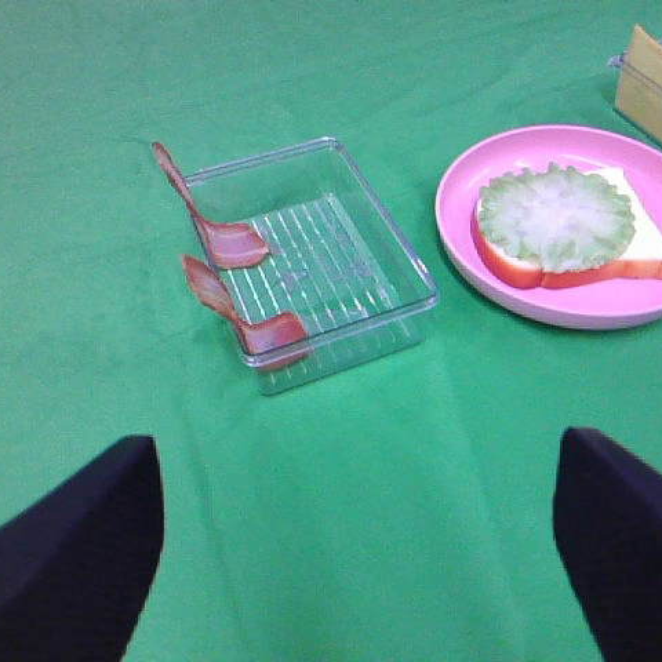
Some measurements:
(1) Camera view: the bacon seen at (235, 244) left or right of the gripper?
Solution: To bring the tool in line with the bacon seen at (235, 244), nudge it left.
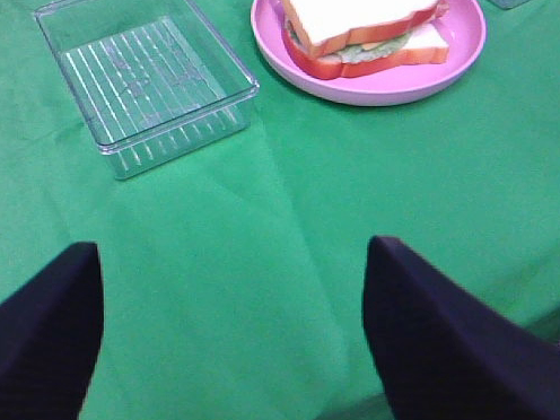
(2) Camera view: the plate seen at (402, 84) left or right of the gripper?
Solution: To bring the tool in line with the plate seen at (402, 84), nudge it right.
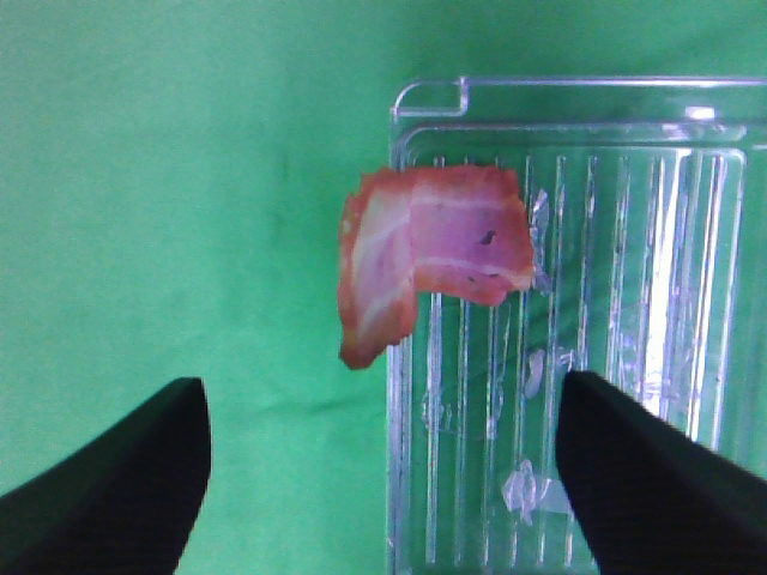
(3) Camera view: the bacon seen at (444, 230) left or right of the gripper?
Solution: To bring the tool in line with the bacon seen at (444, 230), nudge it right.
